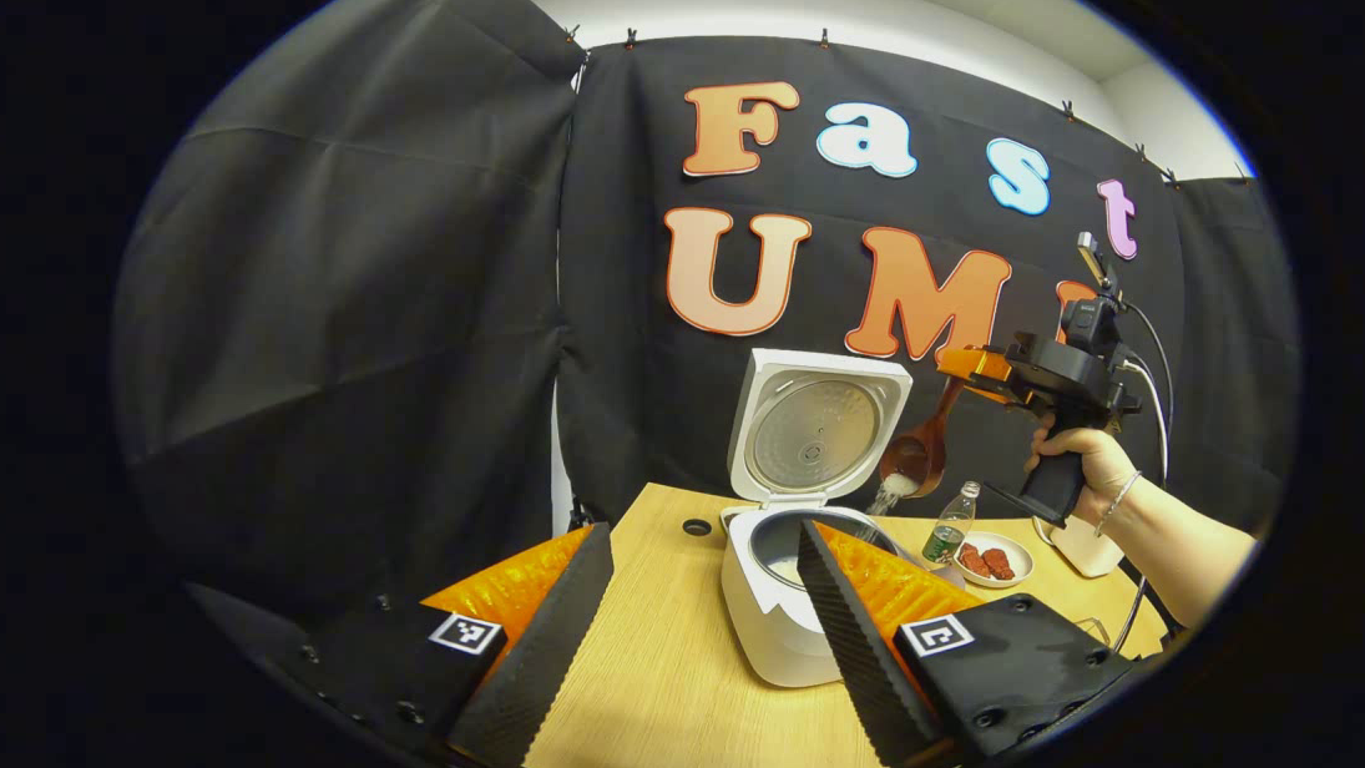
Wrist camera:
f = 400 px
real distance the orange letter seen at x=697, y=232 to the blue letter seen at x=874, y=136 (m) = 0.50
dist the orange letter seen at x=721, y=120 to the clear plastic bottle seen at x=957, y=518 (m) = 1.05
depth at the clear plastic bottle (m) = 0.50
